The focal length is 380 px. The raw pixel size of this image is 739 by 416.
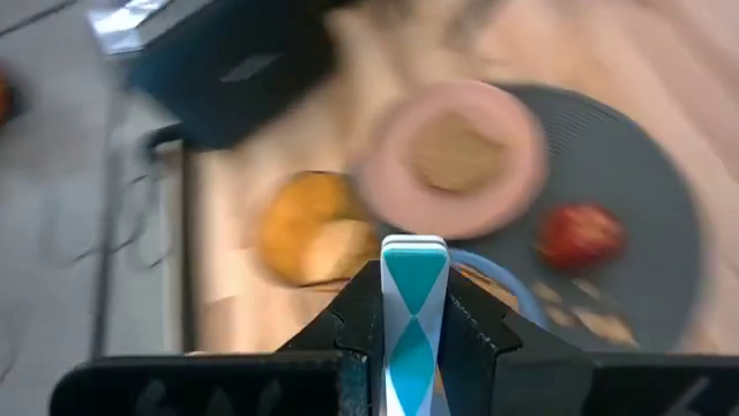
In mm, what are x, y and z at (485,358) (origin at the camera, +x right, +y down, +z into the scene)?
(19, 25, 62)

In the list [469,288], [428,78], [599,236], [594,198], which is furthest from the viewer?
[428,78]

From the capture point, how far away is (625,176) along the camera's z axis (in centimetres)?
37.9

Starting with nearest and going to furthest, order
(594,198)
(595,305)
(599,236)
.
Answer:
(599,236) < (595,305) < (594,198)

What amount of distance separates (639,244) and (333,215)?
0.319m

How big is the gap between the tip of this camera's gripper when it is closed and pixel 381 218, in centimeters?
32.2

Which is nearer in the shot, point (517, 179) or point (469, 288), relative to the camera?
point (469, 288)

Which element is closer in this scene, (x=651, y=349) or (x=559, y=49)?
(x=651, y=349)

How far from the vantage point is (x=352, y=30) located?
0.564 m

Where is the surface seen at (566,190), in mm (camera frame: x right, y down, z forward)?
(203, -23, 390)

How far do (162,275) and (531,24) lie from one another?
1.940 feet

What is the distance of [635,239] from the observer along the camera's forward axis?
35.4cm

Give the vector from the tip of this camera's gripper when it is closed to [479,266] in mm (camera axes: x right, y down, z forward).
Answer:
(82, 28, 211)

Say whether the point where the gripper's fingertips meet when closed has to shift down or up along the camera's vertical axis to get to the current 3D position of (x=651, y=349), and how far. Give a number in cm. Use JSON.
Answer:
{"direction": "down", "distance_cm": 10.0}

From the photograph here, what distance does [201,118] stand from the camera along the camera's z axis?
1.512 ft

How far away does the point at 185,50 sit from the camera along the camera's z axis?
15.38 inches

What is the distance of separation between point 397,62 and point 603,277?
0.366 meters

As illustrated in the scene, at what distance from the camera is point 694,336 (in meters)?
0.315

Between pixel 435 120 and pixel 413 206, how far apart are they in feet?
0.375

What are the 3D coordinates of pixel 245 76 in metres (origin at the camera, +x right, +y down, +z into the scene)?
(-0.153, -0.162, 0.446)

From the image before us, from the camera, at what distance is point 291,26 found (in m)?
0.428

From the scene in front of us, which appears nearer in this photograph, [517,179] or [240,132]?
[517,179]

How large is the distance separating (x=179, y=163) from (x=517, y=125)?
0.459m

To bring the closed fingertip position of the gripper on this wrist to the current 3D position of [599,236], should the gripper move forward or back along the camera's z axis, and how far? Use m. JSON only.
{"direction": "forward", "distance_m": 0.185}

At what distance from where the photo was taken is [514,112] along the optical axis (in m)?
0.422

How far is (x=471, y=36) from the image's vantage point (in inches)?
19.80

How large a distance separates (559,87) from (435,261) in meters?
0.444
